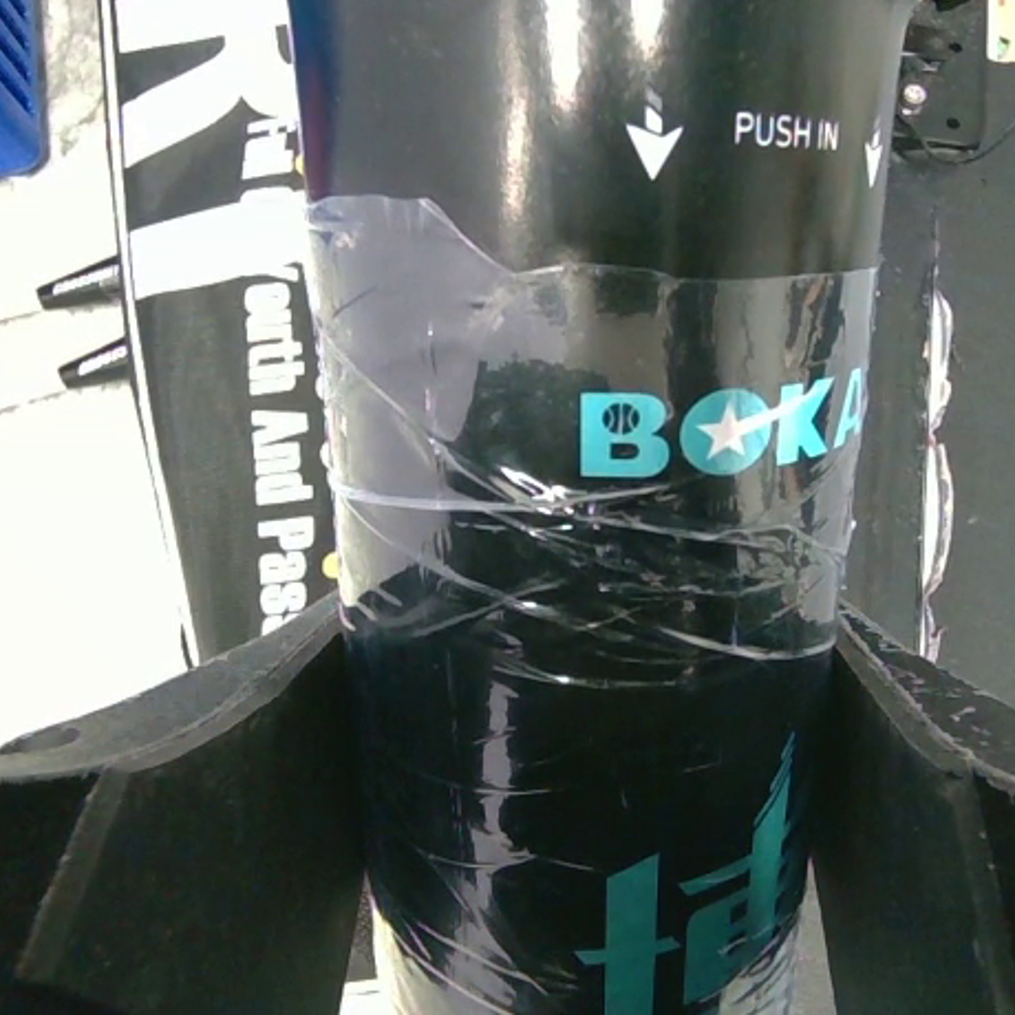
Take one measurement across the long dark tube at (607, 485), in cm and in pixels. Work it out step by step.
True size: about 5.5 cm
Edge pixels: (334, 485), (852, 485)
Apparent size = 852 - 334 = 518 px
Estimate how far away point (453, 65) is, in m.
0.07
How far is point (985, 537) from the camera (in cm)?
32.7
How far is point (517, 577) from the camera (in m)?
0.08
